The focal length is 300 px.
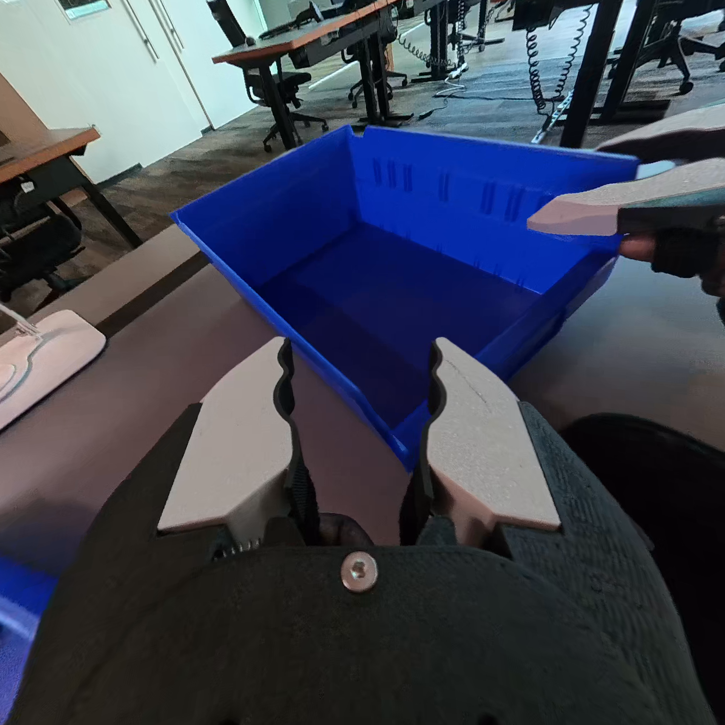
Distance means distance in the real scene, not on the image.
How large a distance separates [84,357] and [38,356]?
7.7 cm

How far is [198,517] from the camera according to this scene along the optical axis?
0.061 m

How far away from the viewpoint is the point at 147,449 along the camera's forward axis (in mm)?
249

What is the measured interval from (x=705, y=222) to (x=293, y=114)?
373.8 cm

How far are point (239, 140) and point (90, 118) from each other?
1.465 m

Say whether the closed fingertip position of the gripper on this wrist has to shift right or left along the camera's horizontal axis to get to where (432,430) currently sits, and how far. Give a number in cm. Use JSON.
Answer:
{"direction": "right", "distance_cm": 1.9}

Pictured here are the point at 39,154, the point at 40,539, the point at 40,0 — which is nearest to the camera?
the point at 40,539

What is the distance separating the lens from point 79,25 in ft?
9.573

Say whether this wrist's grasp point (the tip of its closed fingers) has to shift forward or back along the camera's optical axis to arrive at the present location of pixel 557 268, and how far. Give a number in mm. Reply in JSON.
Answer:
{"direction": "forward", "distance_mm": 91}

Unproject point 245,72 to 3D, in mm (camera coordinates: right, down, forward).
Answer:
(-1057, -2620, 2750)

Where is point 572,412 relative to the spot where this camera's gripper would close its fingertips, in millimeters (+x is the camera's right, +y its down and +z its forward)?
(135, 42, 52)

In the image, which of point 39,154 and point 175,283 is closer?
point 175,283

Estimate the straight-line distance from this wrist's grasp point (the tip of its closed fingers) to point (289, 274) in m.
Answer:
0.250

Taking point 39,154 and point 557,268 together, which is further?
point 39,154

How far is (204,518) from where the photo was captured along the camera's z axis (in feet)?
0.200

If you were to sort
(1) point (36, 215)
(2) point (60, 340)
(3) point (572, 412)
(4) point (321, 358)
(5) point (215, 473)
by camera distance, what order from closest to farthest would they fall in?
(5) point (215, 473), (4) point (321, 358), (3) point (572, 412), (2) point (60, 340), (1) point (36, 215)

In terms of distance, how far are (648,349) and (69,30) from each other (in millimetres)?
5081

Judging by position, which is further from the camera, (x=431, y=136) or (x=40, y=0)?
(x=40, y=0)

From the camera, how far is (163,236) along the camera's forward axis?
1.688 ft

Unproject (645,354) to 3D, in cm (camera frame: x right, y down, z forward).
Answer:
(19.4, -0.6, 20.9)

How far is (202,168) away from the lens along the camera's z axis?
317.6 centimetres

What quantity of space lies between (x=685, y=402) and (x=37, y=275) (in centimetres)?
203.8

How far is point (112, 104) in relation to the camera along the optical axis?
3.283m

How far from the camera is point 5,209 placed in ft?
3.578

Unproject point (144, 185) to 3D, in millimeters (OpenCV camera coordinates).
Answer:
(-2308, -1871, 3225)

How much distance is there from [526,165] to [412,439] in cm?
20.7

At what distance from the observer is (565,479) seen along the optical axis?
0.068 metres
